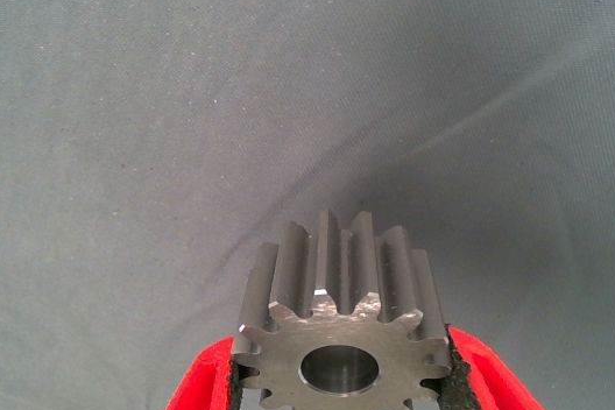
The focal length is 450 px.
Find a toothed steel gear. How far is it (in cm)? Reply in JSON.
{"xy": [343, 339], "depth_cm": 8.1}
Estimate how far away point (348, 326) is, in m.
0.080
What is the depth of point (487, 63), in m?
0.147
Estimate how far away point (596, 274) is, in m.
0.187
